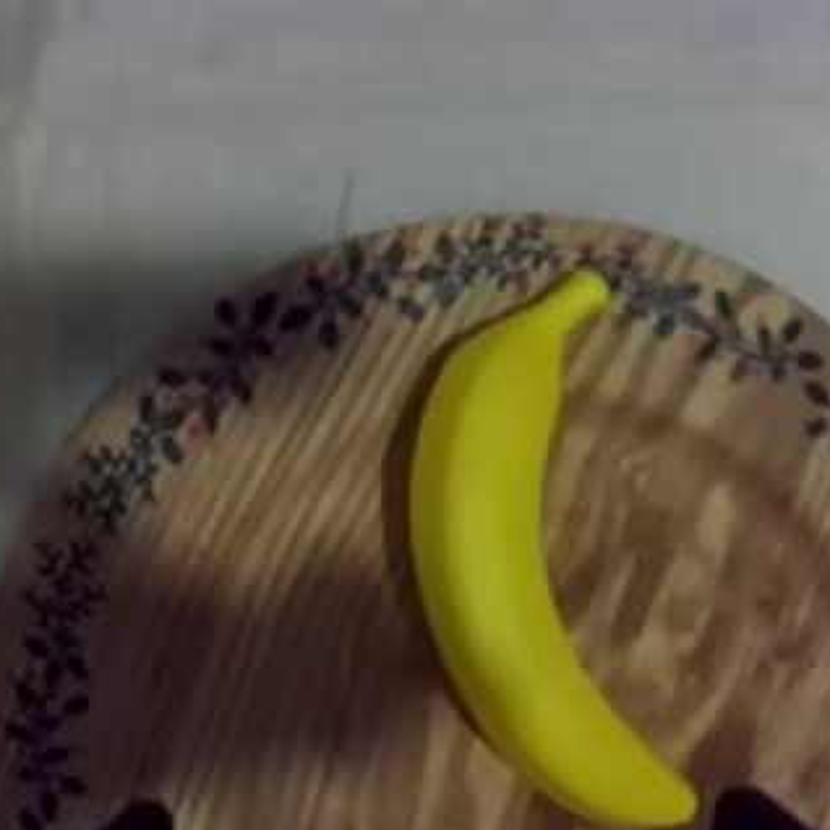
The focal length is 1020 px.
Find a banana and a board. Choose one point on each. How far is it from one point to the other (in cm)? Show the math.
Banana: at (518, 562), depth ≈ 27.7 cm
Board: at (202, 682), depth ≈ 29.0 cm
Gap in the image plane ≈ 9.8 cm
Depth gap = 29.0 - 27.7 = 1.3 cm
Distance = √(gap in the image plane² + depth gap²) = √(9.8² + 1.3²) = 9.9 cm
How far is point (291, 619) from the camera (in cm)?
29.4
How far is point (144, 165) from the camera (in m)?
0.294
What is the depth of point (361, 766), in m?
0.300
